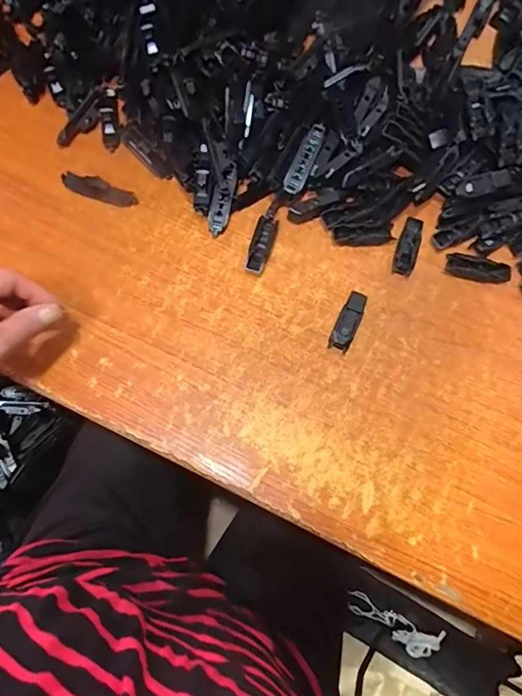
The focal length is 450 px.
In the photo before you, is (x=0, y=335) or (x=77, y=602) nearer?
(x=77, y=602)

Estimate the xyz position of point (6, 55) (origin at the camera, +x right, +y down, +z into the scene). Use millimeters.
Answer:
(-291, -331, 529)

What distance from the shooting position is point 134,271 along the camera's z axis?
470 mm

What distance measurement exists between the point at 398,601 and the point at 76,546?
381 millimetres

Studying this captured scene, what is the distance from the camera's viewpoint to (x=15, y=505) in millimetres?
669

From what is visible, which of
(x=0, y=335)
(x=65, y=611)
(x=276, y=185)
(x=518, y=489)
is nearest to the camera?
(x=65, y=611)

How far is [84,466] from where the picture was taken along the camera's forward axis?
0.49 metres

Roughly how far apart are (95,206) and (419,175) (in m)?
0.34

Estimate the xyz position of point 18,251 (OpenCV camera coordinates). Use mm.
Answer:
(-257, -101, 475)

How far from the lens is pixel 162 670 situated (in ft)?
0.80

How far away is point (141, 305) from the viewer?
456mm

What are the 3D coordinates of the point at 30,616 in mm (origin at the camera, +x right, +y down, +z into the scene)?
(-137, 159, 250)

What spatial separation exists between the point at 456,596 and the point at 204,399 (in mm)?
287

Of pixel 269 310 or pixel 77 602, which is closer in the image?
pixel 77 602

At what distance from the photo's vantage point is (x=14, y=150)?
1.661 ft

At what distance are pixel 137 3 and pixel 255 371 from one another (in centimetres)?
41.1

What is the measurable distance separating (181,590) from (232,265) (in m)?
0.32

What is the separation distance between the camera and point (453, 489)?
0.41 meters

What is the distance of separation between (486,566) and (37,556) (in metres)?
0.43

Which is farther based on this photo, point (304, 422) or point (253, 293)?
point (253, 293)

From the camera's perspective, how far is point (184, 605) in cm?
36.9

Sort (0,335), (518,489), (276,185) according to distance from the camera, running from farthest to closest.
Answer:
(276,185) → (518,489) → (0,335)

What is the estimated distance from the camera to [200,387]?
433 mm
